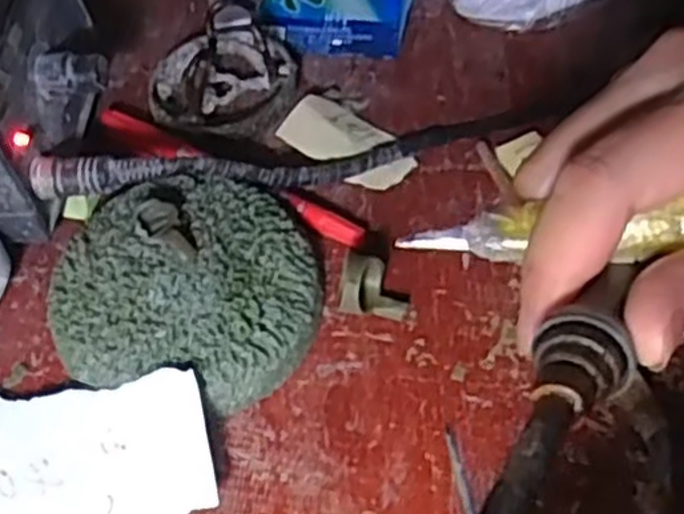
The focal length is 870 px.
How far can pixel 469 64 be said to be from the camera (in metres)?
0.420

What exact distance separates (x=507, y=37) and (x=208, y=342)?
0.217 m

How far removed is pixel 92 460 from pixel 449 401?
5.08 inches

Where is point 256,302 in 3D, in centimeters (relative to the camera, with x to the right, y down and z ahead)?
(-3.2, 1.7, 32.0)

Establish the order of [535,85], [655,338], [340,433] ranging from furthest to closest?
[535,85], [340,433], [655,338]

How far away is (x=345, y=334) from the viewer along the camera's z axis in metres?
0.337

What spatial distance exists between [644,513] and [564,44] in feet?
0.719

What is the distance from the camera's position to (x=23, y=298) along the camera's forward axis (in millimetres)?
352

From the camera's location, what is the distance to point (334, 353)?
13.13 inches

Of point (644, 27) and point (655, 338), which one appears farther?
point (644, 27)

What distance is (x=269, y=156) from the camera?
1.303 ft

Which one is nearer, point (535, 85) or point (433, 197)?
point (433, 197)

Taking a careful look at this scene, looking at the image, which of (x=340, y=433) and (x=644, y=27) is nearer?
(x=340, y=433)

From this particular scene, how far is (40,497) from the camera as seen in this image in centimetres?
29.7

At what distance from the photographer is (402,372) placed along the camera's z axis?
0.328 meters

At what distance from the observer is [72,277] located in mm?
331

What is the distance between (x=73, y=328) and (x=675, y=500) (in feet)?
0.698

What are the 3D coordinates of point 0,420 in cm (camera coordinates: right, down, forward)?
(-12.9, 6.2, 31.2)

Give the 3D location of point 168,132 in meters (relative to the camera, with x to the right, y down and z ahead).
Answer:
(-0.080, -0.057, 0.393)

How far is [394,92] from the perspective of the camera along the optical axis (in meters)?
0.413

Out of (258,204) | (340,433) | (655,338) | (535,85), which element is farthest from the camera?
(535,85)

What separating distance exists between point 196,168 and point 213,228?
3.0 cm

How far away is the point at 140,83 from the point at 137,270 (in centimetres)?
13.5
